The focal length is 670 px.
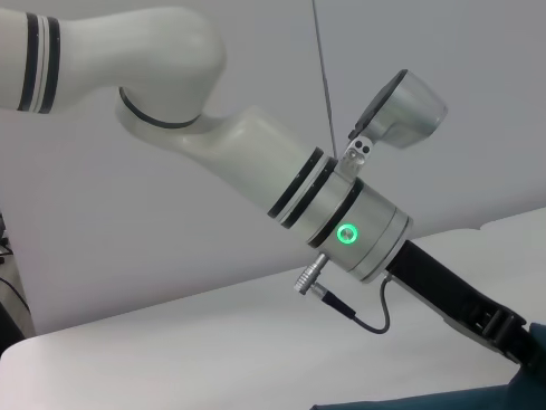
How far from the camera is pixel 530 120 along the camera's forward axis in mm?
868

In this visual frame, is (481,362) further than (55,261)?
No

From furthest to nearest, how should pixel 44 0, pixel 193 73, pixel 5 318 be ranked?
pixel 5 318
pixel 44 0
pixel 193 73

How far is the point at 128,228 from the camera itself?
2.563 feet

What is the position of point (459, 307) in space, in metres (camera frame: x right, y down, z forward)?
(0.137, 0.075, 0.494)

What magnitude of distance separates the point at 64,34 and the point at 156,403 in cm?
33.3

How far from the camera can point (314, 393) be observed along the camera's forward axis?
568 millimetres

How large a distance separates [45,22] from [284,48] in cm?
38.9

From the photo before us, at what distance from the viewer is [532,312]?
0.632 metres

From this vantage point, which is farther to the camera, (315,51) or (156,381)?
(315,51)

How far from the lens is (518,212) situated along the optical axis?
2.975ft

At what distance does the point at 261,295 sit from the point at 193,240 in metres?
0.105

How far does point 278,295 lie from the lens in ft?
2.542

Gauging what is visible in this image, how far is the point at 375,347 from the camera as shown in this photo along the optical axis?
2.034ft

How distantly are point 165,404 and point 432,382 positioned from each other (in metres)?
0.228

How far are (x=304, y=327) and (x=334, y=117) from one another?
10.31 inches

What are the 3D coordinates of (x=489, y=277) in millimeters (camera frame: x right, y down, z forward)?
(231, 78, 718)

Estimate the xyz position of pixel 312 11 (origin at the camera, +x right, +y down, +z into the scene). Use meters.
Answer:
(0.044, -0.217, 0.758)

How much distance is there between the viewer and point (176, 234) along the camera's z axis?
0.799 metres

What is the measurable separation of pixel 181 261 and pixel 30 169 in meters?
0.198

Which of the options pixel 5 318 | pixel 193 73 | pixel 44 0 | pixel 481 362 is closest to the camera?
pixel 193 73

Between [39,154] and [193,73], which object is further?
[39,154]

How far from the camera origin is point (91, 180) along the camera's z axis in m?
0.754
